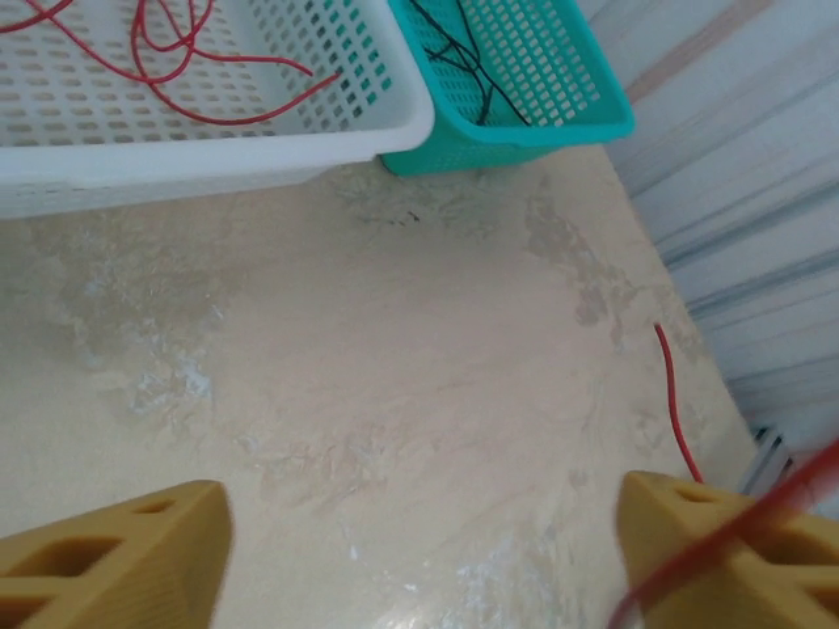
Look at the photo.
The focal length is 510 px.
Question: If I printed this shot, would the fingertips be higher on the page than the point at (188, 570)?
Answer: yes

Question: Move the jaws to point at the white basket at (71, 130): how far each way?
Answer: left: 19.4 cm, up: 3.9 cm

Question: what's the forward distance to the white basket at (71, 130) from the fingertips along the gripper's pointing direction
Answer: 22.7 cm

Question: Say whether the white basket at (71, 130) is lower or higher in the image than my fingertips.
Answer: higher

